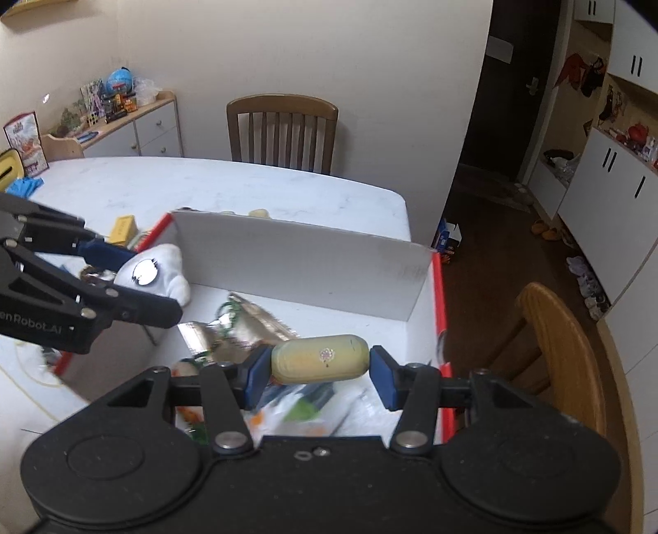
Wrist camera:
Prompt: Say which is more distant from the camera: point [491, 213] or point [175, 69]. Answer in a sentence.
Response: Point [491, 213] is further away.

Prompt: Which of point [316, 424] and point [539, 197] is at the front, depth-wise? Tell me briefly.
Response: point [316, 424]

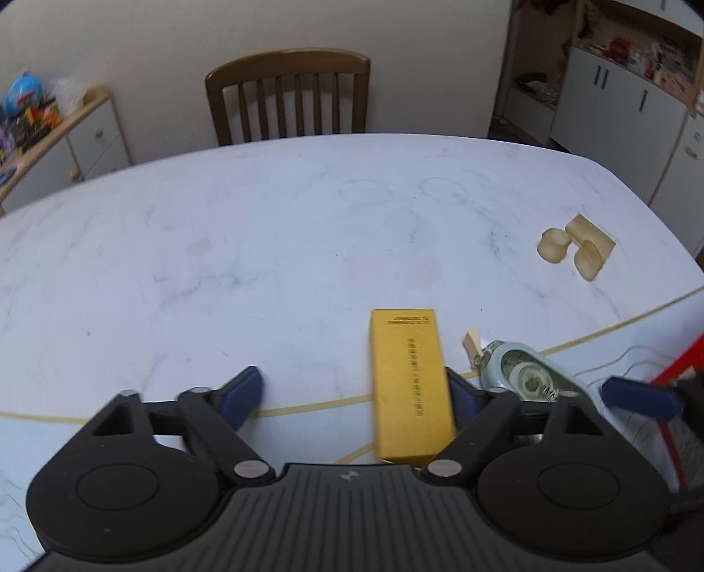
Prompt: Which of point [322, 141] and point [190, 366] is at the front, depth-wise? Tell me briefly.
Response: point [190, 366]

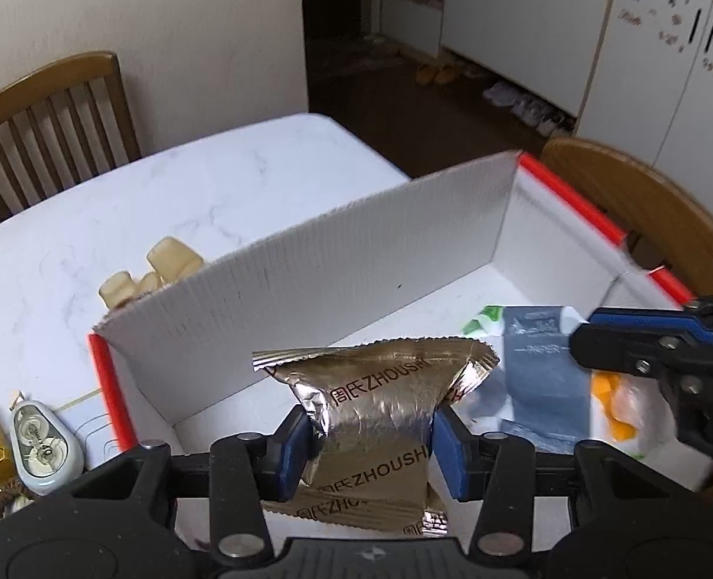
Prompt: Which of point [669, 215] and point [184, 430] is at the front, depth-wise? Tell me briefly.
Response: point [184, 430]

